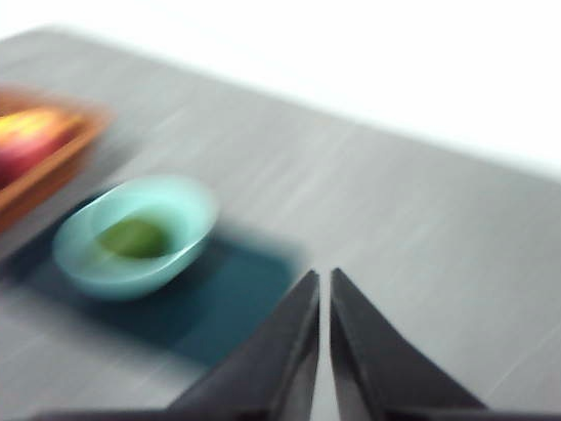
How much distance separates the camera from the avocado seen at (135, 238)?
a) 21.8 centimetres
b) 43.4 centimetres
b
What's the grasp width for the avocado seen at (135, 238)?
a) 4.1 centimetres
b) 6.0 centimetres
a
